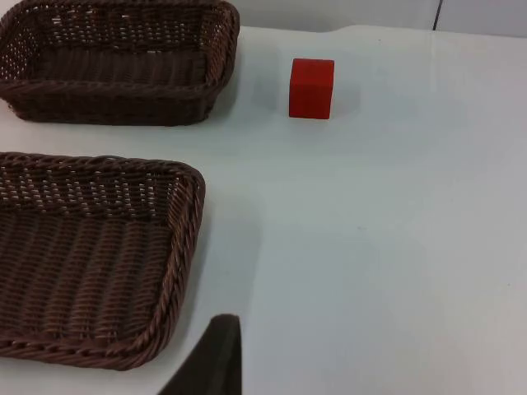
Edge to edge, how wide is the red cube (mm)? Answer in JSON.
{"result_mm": 48}
